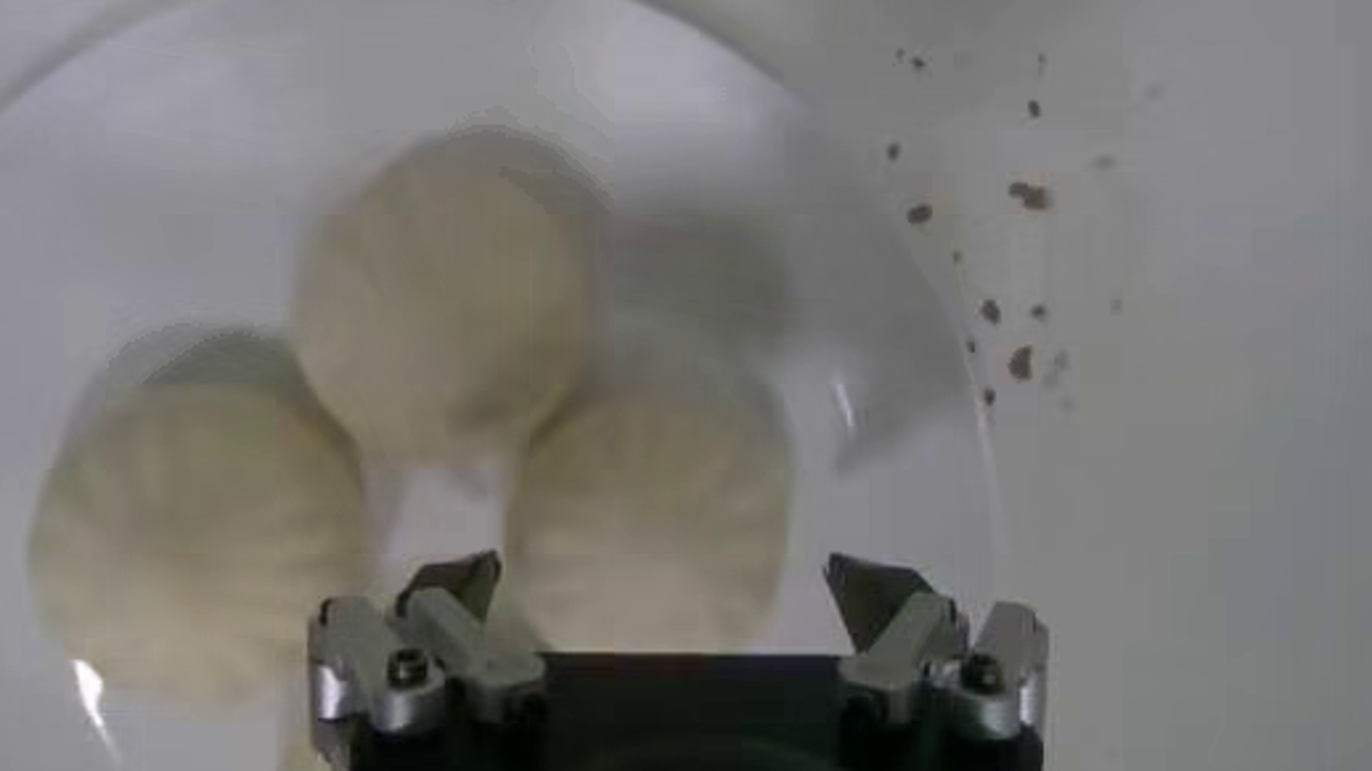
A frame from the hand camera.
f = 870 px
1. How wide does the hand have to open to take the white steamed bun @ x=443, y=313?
Around 3.1 in.
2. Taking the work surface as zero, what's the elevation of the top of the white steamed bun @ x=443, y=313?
Around 1.5 in.
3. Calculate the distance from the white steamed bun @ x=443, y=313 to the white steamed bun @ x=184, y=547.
Around 3.2 in.
